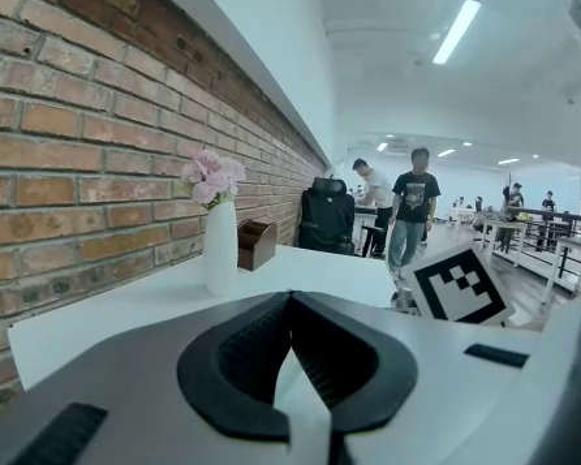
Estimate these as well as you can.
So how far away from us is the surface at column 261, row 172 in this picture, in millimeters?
I'd estimate 963 millimeters.
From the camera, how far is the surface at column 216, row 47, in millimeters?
The depth is 447 millimeters.
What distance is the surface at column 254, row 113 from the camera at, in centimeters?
Roughly 78.5 centimeters.
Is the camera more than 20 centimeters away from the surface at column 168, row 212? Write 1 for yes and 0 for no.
1
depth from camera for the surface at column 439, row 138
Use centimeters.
It's roughly 262.4 centimeters from the lens.
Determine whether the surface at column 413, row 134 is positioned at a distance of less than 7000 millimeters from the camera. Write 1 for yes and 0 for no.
1
